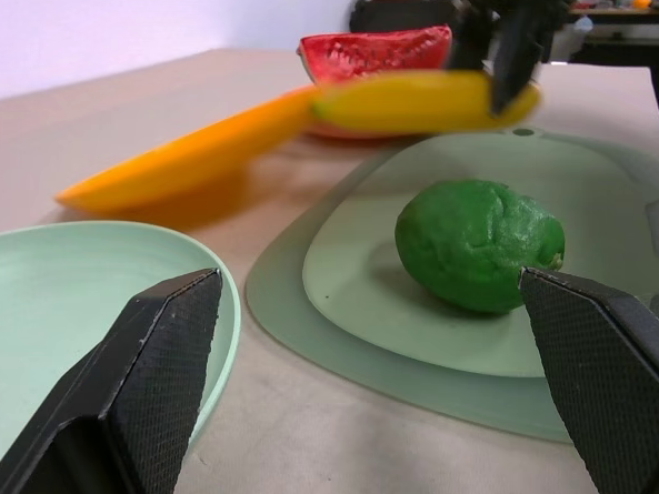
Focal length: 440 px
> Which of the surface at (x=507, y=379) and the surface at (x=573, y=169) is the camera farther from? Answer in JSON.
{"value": "surface at (x=573, y=169)"}
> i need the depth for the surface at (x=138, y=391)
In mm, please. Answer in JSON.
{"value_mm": 64}
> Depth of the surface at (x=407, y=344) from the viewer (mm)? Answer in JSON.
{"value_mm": 172}
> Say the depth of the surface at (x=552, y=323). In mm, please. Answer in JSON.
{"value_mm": 86}
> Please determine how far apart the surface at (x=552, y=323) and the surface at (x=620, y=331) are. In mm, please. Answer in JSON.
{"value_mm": 20}
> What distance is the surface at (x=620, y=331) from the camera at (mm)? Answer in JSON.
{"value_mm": 67}
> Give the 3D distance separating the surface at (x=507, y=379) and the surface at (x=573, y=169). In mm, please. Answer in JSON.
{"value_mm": 218}
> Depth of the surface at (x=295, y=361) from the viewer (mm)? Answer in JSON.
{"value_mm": 173}
